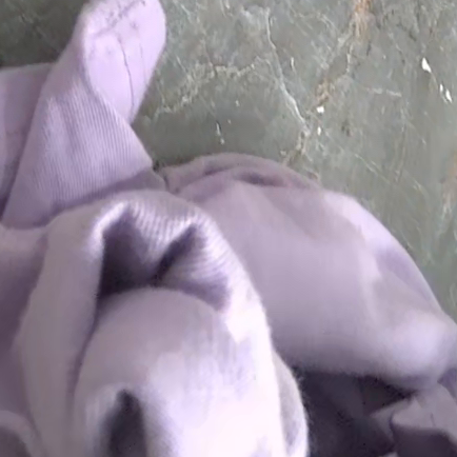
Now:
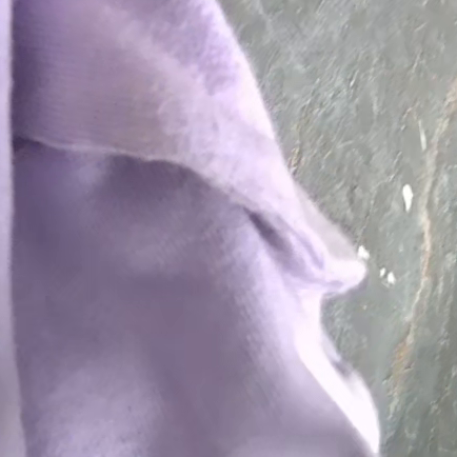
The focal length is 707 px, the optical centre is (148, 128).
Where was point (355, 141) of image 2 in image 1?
out of view
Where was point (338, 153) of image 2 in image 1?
out of view
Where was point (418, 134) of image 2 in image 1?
out of view
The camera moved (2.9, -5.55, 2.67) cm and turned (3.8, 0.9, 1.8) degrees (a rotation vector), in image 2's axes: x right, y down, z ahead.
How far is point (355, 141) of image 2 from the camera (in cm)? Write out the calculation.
In image 1: out of view, so can't triangulate
Depth ≈ 28.6 cm
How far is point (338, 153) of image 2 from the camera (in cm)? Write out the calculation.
In image 1: out of view, so can't triangulate
Depth ≈ 27.8 cm
